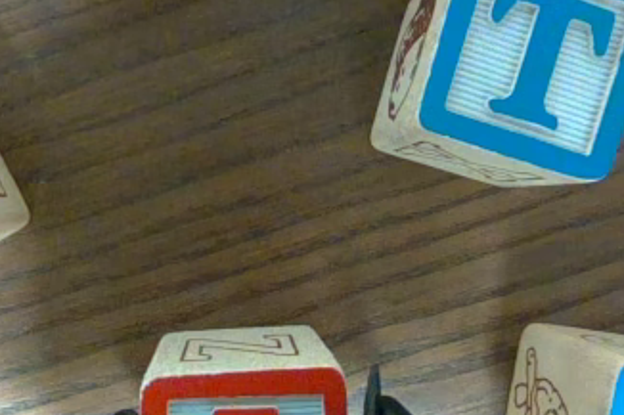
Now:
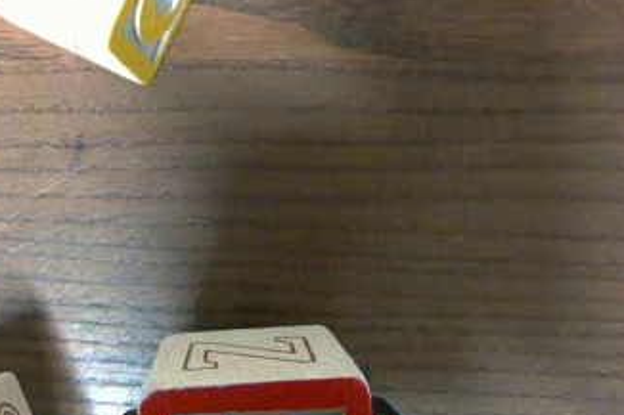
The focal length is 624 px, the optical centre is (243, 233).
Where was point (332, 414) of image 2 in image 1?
moved
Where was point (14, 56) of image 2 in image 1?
out of view
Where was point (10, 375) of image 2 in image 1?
out of view
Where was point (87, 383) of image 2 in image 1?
out of view
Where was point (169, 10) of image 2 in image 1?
out of view
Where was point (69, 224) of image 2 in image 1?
out of view
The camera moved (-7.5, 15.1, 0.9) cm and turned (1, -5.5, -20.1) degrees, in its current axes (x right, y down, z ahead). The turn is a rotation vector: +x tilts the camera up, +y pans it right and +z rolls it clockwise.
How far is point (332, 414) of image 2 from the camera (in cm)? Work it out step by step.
Same point in image 1: it moved, so can't triangulate
Estimated depth ≈ 8.0 cm
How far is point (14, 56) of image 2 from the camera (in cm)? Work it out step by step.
Same point in image 1: out of view, so can't triangulate
Estimated depth ≈ 12.2 cm
